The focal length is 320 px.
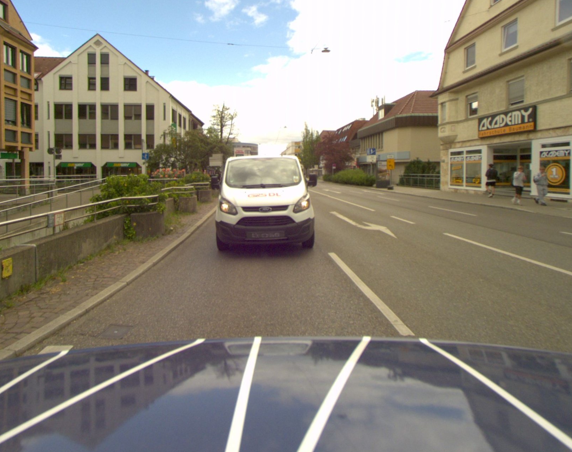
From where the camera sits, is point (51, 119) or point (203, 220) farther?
point (51, 119)

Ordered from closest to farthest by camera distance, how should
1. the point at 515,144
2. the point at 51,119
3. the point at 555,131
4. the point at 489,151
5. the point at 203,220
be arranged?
the point at 203,220, the point at 555,131, the point at 515,144, the point at 489,151, the point at 51,119

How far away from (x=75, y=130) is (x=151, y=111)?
9.40 metres

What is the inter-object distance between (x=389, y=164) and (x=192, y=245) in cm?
2340

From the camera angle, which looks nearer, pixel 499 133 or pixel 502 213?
pixel 502 213

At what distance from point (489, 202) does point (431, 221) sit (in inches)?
334

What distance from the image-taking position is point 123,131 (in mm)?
33582

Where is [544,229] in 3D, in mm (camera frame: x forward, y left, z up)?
(9797, -7127, -21)

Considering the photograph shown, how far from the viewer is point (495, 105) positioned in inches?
737

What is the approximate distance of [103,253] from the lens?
19.8 feet

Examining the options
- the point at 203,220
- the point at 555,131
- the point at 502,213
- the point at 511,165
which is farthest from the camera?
the point at 511,165

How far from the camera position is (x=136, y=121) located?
111 ft

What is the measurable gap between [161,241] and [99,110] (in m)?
33.4

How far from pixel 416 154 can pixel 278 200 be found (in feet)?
117

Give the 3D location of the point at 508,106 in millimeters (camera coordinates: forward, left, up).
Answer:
(17873, -12005, 6536)

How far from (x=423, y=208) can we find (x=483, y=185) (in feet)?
26.7

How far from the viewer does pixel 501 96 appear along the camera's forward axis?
59.5 feet

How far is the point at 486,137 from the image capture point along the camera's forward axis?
1948 cm

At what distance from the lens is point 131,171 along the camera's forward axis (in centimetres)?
3645

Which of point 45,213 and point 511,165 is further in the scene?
point 511,165

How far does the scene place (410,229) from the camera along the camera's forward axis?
9.22 m

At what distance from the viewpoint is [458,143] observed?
873 inches

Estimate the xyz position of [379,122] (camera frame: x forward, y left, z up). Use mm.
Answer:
(43192, -12481, 14126)
